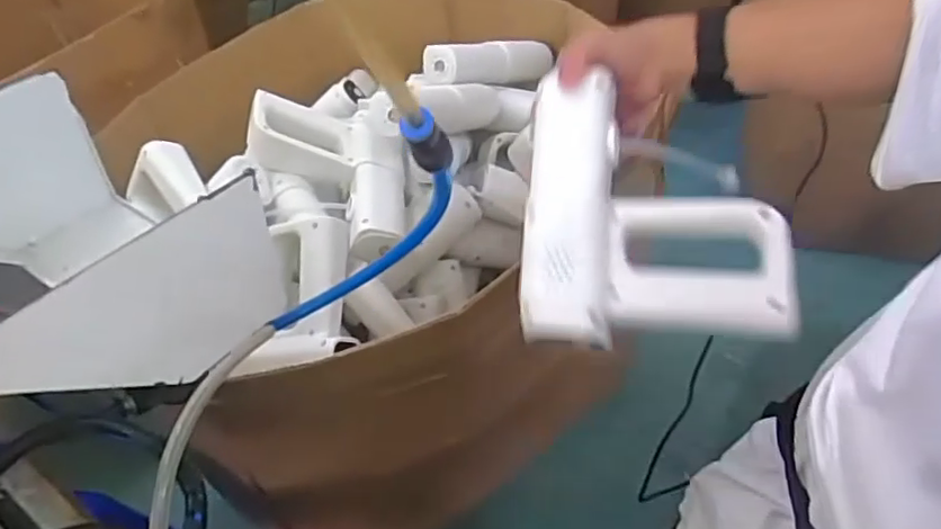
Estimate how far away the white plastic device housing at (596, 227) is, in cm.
49.2
